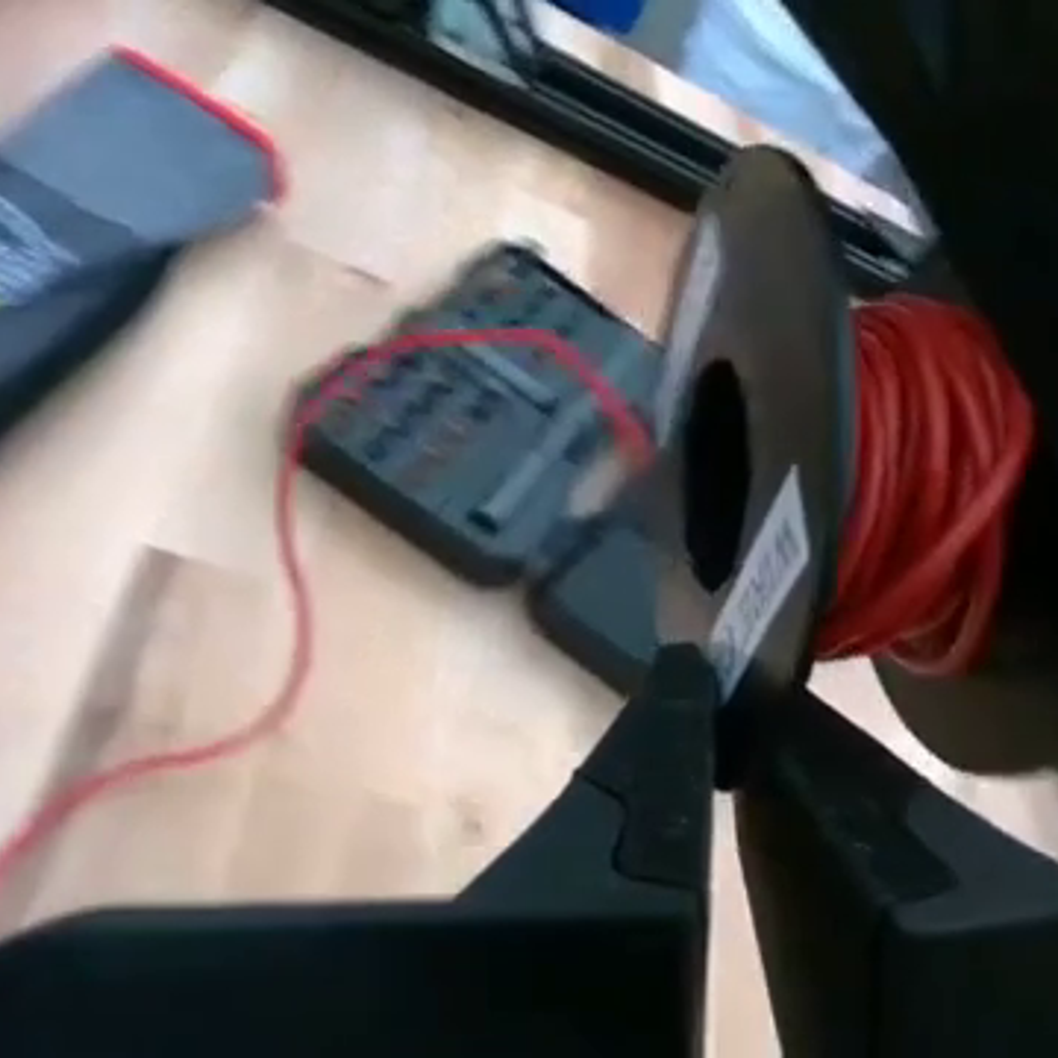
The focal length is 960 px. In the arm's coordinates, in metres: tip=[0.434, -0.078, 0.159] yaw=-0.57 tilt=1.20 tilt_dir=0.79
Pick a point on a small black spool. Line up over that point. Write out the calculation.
Small black spool: at (721, 442)
Where the gripper would land: (723, 696)
Gap right in the picture: about -0.008 m
Gap up in the picture: about 0.027 m
Picture right, in the arm's axes = (cos(yaw), sin(yaw)) = (cos(-0.57), sin(-0.57)) = (0.842, -0.540)
Picture up, in the arm's axes = (-sin(yaw), cos(yaw)) = (0.540, 0.842)
Move = gap right * picture right + gap up * picture up = -0.008 * (0.842, -0.540) + 0.027 * (0.540, 0.842) = (0.008, 0.027) m
Goal = tip + move = (0.434, -0.078) + (0.008, 0.027) = (0.442, -0.051) m
Distance to move = sqrt(0.008^2 + 0.027^2) = 0.028 m
Lined up before moving (within 0.02 m)? 0.028 >= 0.02, so no
